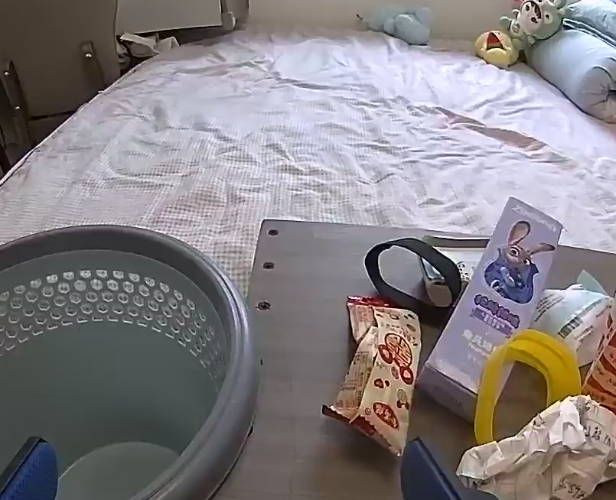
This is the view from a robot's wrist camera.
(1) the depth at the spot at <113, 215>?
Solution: Looks like 0.572 meters.
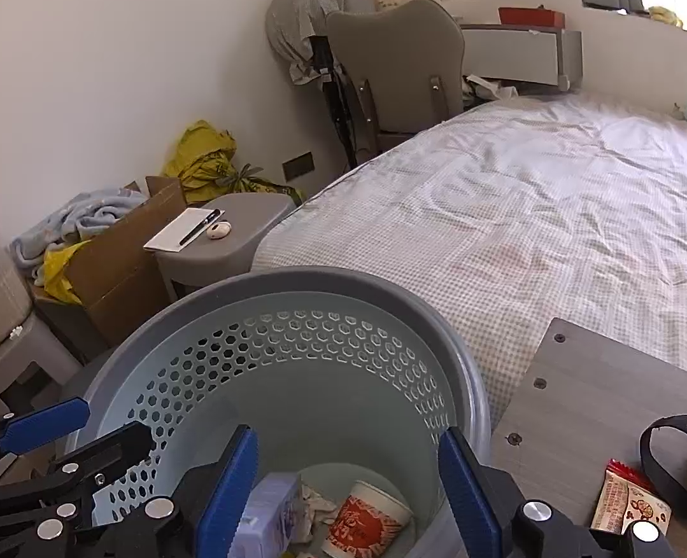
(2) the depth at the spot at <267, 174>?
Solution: Looks like 1.558 meters.
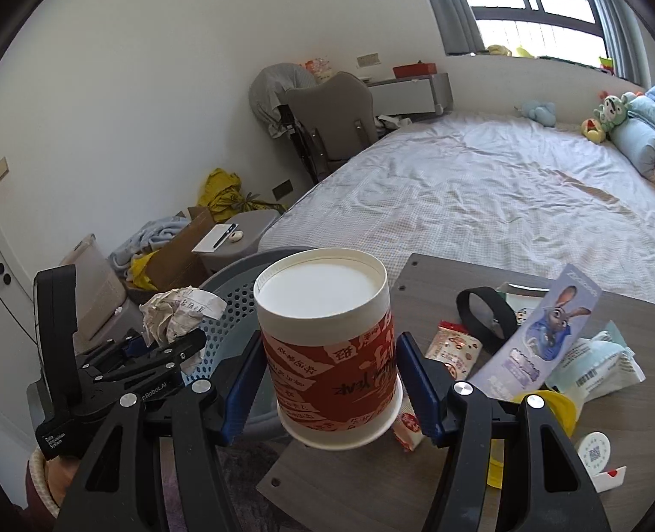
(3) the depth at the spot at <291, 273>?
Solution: Looks like 0.107 meters.
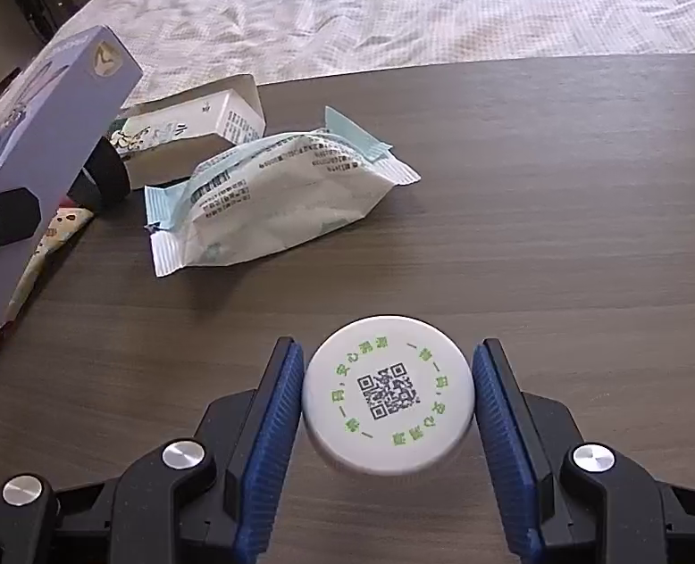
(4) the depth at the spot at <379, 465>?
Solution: Looks like 0.107 meters.
